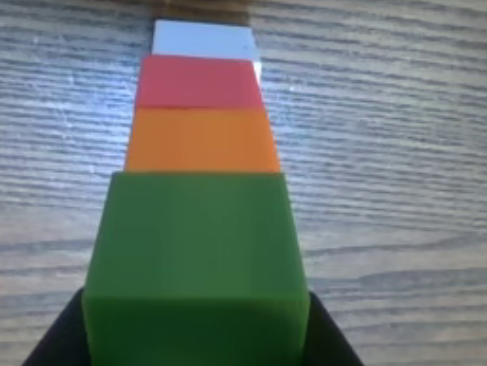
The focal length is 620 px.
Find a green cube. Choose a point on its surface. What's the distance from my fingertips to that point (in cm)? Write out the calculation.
Where the fingertips would meet: at (207, 324), depth ≈ 9.9 cm
Green cube: at (198, 294), depth ≈ 7.7 cm
Ahead = object depth − fingertip depth = 7.7 − 9.9 = -2.2 cm
Right of the fingertips ≈ -0.1 cm
Down from the fingertips ≈ -1.1 cm
Total distance = √(ahead² + right² + down²) = √((-2.2)² + (-0.1)² + (-1.1)²) = 2.5 cm
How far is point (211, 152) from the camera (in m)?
0.105
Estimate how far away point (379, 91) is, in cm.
17.8
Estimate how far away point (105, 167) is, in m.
0.187
